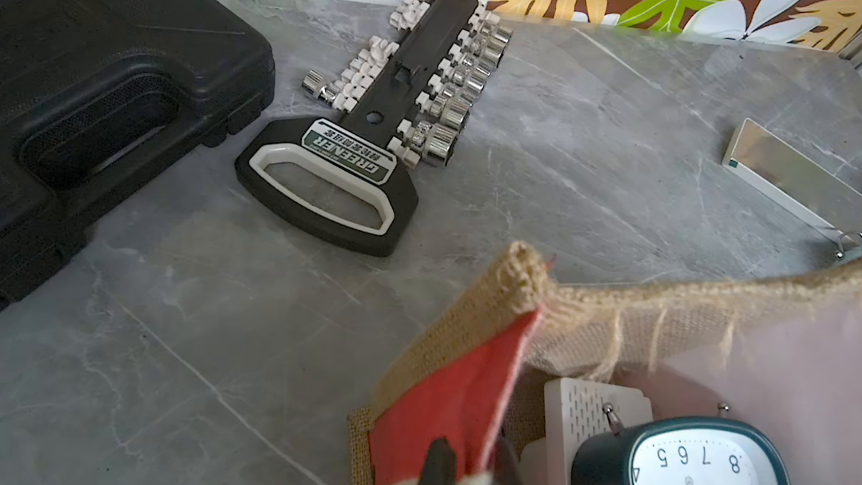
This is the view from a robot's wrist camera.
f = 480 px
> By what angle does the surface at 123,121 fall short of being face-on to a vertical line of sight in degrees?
75 deg.
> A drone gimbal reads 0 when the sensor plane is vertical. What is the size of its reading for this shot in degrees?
60 deg.
